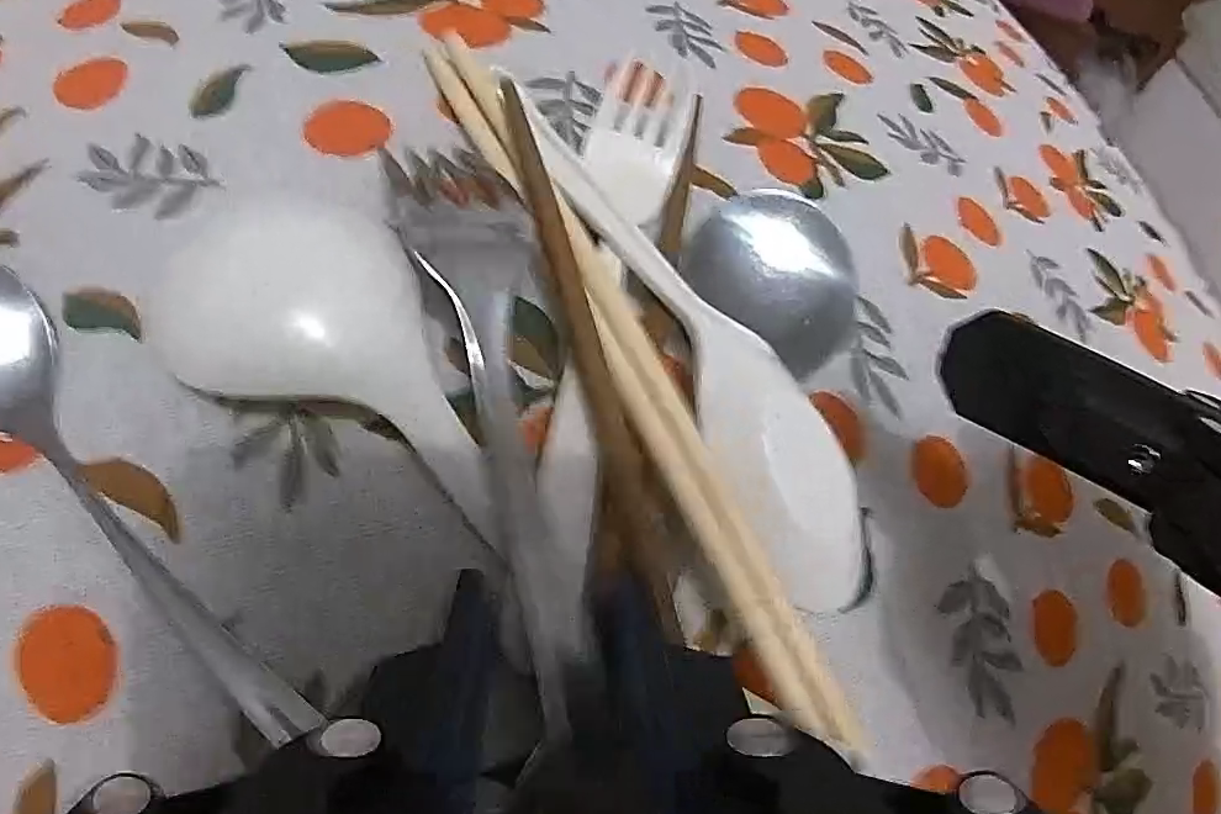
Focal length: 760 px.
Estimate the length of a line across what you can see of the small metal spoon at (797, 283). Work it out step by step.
Actual size ~ 4.3 cm
Endpoints: (710, 210), (854, 331)
Size in pixels = sqrt((854 - 710)**2 + (331 - 210)**2) = 188 px
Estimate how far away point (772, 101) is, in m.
0.224
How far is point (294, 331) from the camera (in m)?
0.128
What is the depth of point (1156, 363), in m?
0.226
